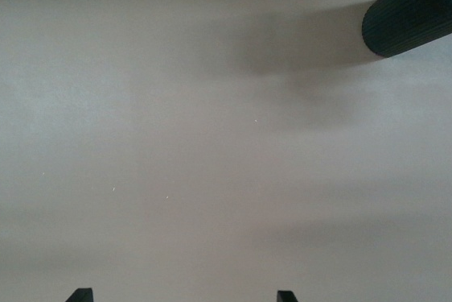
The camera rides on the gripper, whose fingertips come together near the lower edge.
- right shift needed to reach the dark ribbed cylinder? Yes or no?
- yes
- Robot, how far forward along the gripper's axis is the dark ribbed cylinder from your fingertips?
- 25.8 centimeters
- Vertical offset of the dark ribbed cylinder w.r.t. gripper axis, gripper frame.
- 24.3 centimeters up
